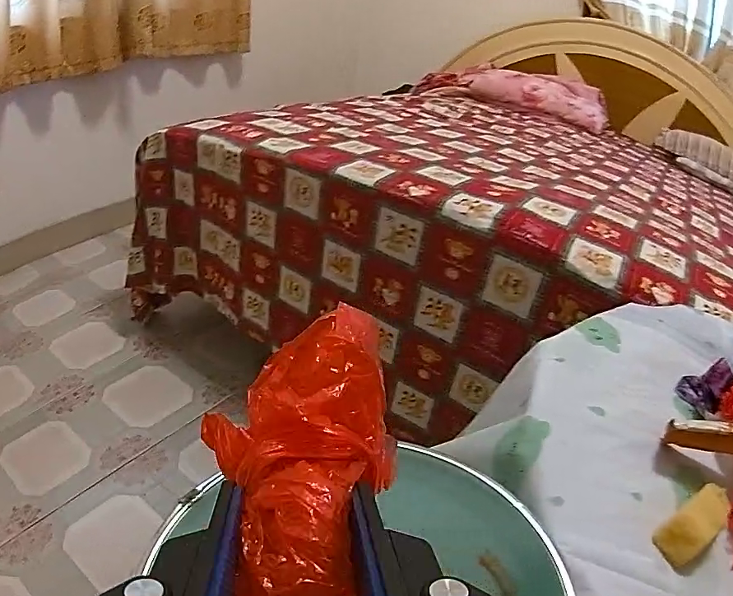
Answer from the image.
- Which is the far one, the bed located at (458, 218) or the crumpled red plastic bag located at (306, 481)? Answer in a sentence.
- The more distant is the bed.
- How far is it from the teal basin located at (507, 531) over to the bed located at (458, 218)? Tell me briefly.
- Just about 0.53 m.
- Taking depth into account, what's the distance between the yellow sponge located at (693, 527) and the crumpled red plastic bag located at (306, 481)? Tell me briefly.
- Close to 0.25 m.
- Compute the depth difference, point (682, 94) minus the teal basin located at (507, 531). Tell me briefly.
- Looks like 1.67 m.
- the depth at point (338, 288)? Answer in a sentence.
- It's about 0.90 m away.
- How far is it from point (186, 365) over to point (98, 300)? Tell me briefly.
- Around 0.47 m.
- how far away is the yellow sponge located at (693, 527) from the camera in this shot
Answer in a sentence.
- It's roughly 0.23 m from the lens.
